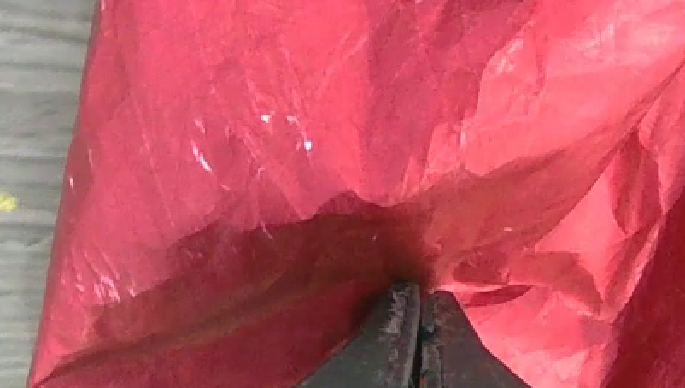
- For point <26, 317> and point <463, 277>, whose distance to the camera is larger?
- point <463, 277>
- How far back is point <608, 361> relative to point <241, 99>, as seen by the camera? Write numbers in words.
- four centimetres
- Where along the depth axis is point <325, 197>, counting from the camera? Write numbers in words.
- twelve centimetres
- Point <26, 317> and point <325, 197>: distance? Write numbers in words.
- five centimetres
